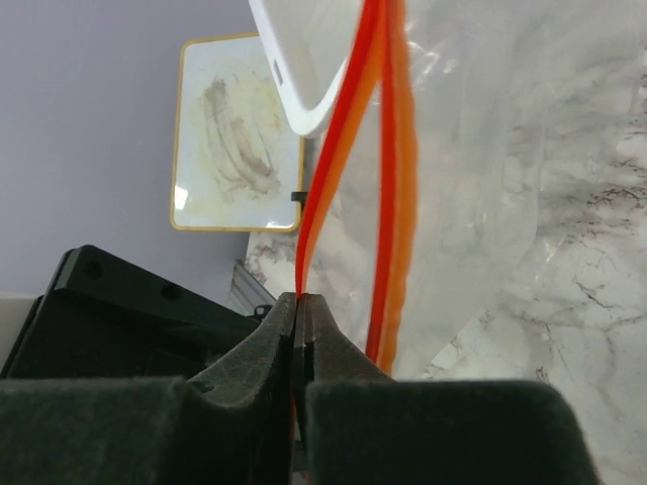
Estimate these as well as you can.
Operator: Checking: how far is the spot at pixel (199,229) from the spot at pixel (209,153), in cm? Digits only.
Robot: 11.7
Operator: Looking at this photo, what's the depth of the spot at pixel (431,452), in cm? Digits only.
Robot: 3.0
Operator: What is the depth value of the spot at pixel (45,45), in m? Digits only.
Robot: 0.659
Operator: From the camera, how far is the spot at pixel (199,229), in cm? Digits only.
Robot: 65.6
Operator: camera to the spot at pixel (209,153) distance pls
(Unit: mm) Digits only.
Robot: 659
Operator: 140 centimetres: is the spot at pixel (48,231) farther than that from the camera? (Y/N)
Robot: N
